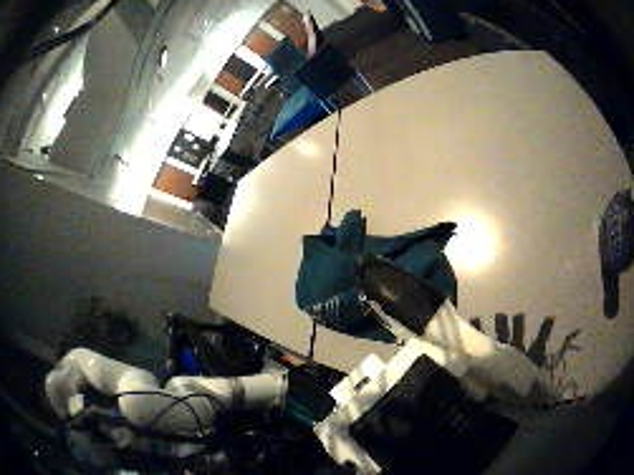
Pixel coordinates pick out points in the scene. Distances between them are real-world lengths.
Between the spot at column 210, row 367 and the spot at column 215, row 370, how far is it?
23mm.
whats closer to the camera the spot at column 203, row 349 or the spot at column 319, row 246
The spot at column 319, row 246.
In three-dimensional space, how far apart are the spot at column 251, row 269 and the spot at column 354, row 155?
547mm.
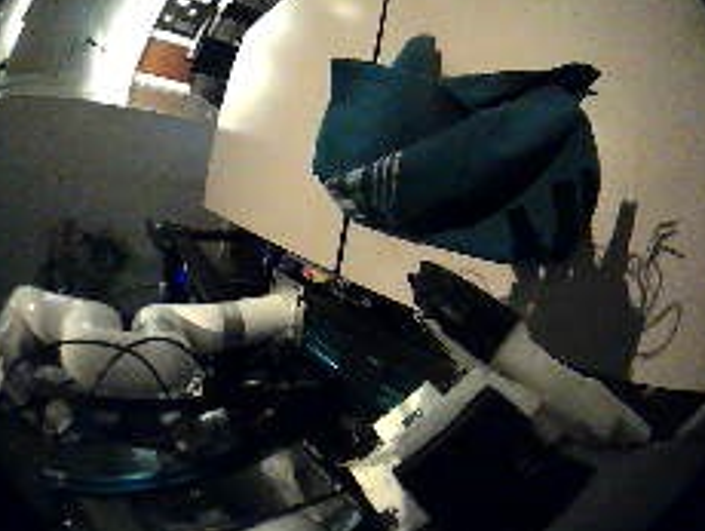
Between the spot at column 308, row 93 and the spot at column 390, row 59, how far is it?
192mm.
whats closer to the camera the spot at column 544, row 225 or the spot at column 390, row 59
The spot at column 544, row 225.
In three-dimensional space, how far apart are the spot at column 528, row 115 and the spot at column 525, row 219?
91mm.
